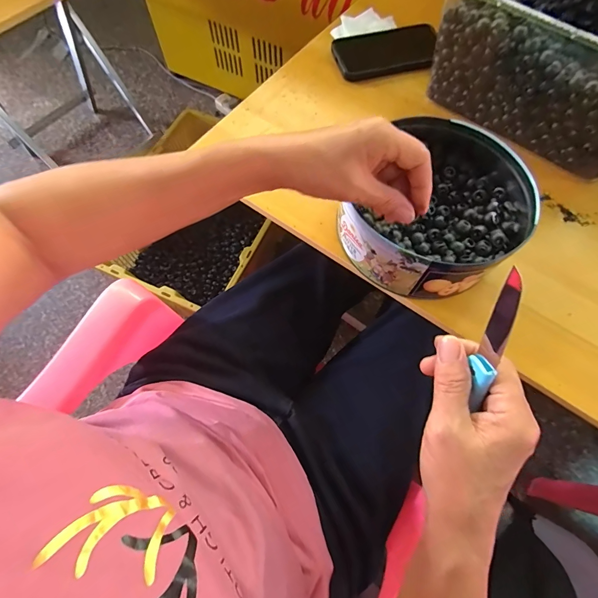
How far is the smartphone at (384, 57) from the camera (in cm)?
51.8
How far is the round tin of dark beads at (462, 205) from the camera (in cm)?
38.3
